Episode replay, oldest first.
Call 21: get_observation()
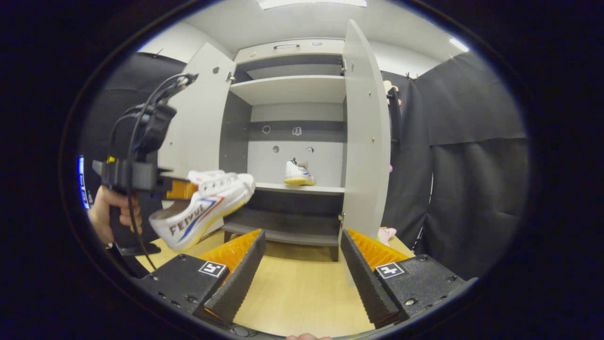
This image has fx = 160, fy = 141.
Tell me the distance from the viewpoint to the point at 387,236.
about 63.9 cm
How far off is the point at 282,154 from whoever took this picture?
about 75.2 cm
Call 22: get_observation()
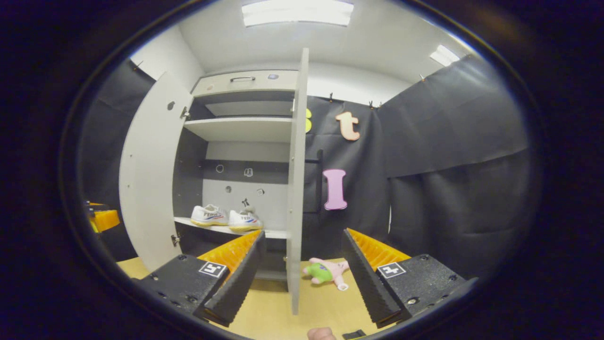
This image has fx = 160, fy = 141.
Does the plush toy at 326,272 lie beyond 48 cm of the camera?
yes
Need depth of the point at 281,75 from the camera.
about 52.7 cm
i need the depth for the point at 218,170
about 71.7 cm
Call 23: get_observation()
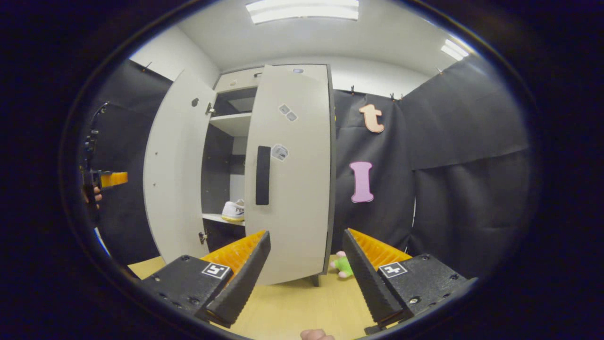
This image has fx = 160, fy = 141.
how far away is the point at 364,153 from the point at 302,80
about 79.5 cm
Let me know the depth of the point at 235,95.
about 56.8 cm
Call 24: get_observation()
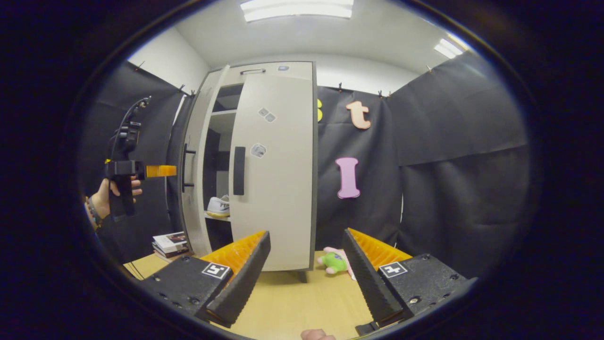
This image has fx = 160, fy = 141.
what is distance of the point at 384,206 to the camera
about 100.6 cm
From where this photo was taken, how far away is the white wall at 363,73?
about 122.6 cm
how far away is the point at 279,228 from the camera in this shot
about 45.6 cm
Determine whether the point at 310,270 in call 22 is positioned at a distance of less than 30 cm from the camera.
no
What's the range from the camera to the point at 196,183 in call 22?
about 62.8 cm
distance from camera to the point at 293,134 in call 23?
about 43.6 cm
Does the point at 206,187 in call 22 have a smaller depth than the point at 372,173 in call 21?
no
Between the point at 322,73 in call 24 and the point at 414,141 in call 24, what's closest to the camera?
the point at 414,141 in call 24
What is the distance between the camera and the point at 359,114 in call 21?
about 30.6 cm
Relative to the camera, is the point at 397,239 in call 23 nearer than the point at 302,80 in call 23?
no
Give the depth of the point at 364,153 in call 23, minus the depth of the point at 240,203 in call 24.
63.6 cm
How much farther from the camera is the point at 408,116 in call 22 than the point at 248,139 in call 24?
38.4 cm
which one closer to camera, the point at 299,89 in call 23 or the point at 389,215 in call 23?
the point at 299,89 in call 23
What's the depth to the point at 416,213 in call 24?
about 81.8 cm
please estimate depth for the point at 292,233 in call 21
about 52.2 cm
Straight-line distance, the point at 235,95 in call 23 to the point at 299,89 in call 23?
about 34.2 cm
